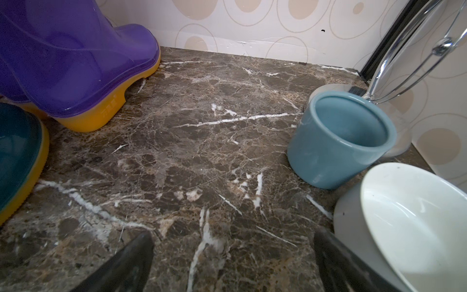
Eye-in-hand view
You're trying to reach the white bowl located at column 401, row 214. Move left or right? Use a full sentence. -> Relative to my fingers, the white bowl located at column 401, row 214 is on my right.
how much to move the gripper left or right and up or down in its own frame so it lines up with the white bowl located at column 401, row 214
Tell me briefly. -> You'd move 17 centimetres right and 4 centimetres down.
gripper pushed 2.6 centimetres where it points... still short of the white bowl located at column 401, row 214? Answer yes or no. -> yes
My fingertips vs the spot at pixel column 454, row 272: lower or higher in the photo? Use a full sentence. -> The fingertips are higher in the photo.
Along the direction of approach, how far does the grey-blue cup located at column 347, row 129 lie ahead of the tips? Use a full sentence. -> Along where the gripper points, the separation between its tips and the grey-blue cup located at column 347, row 129 is 11 centimetres.
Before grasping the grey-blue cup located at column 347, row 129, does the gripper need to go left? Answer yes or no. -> no
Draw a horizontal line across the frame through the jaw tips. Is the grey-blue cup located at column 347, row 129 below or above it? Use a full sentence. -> In the frame, the grey-blue cup located at column 347, row 129 is above the jaw tips.
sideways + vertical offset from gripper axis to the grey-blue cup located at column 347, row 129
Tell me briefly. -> You'd move 13 centimetres right and 2 centimetres up.
